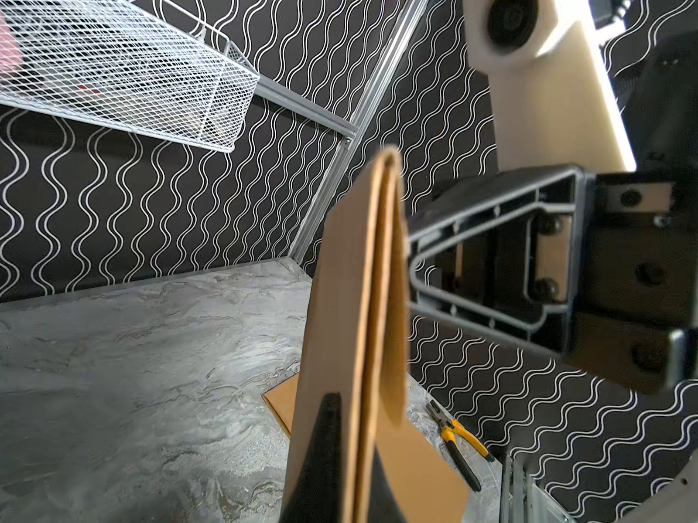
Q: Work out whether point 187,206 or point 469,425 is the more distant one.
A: It would be point 469,425.
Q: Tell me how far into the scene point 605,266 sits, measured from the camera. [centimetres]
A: Around 10.2 cm.
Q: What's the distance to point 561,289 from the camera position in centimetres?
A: Depth: 10.1 cm.
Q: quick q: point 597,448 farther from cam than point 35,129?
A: yep
